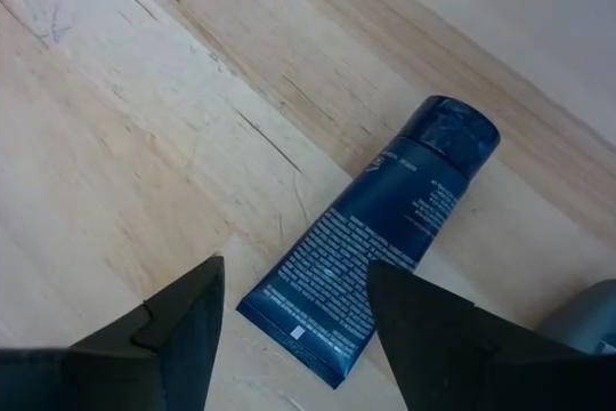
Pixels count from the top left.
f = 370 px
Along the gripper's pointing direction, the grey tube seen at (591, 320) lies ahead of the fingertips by 1.2 cm.
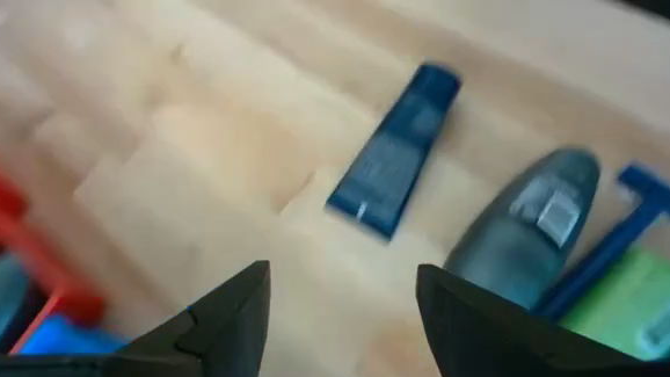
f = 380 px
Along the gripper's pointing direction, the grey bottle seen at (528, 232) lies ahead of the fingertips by 7.9 cm.
